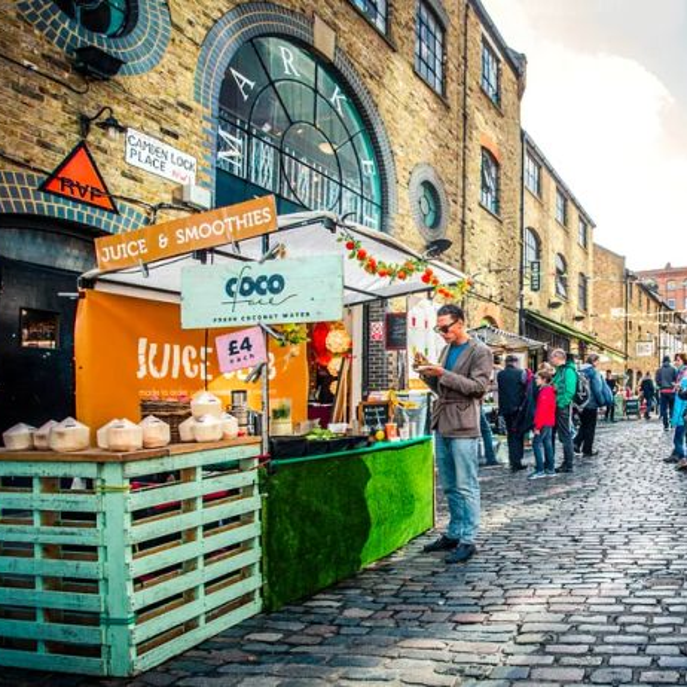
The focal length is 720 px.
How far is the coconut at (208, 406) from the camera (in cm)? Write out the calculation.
Edge pixels: (190, 404), (222, 404)
Real size ≈ 19.5 cm
Size in the image = 222 - 190 = 32 px
Depth = focal length × real size / size in the image = 720 × 19.5 / 32 = 438.8 cm
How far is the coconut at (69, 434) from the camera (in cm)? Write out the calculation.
Edge pixels: (49, 434), (90, 434)
Real size ≈ 20.4 cm
Size in the image = 90 - 49 = 41 px
Depth = focal length × real size / size in the image = 720 × 20.4 / 41 = 358.2 cm
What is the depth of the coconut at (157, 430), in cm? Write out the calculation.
Edge pixels: (153, 415), (153, 448)
Real size ≈ 16.8 cm
Size in the image = 448 - 415 = 33 px
Depth = focal length × real size / size in the image = 720 × 16.8 / 33 = 366.5 cm
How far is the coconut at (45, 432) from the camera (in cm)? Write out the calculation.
Edge pixels: (49, 419), (40, 449)
Real size ≈ 16.1 cm
Size in the image = √((49 - 40)² + (449 - 419)²) = 31 px
Depth = focal length × real size / size in the image = 720 × 16.1 / 31 = 373.9 cm
